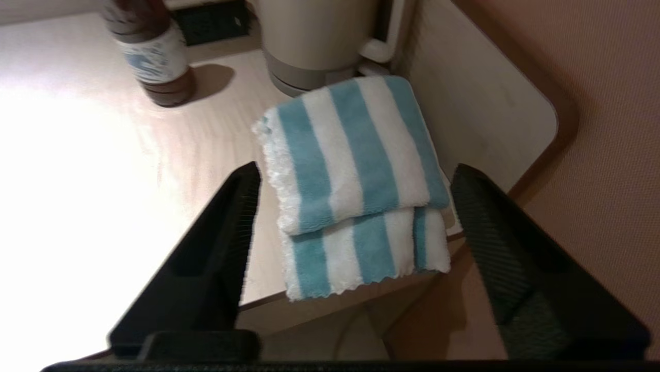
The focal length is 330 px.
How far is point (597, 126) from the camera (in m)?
0.213
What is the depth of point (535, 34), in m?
0.236
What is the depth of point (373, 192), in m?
0.287
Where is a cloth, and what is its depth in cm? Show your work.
Location: (356, 170)
Opposite edges: (335, 83), (376, 282)
Apparent size = √((376 − 335)² + (282 − 83)²) = 203 px
Actual size ≈ 19.9 cm
Distance = focal length × actual size / apparent size = 330 × 19.9 / 203 = 32.3 cm
